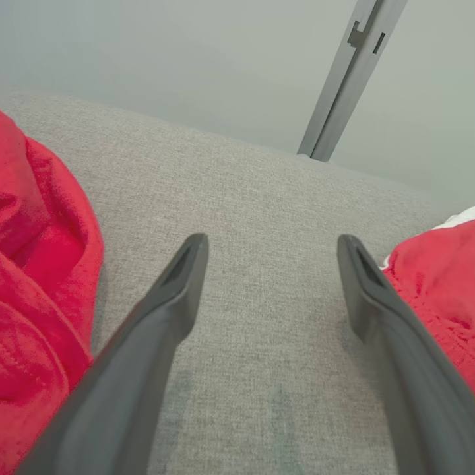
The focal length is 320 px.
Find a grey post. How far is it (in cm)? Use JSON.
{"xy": [348, 72], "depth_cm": 60.1}
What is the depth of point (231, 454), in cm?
13.0
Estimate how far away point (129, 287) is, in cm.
17.2
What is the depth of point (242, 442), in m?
0.135
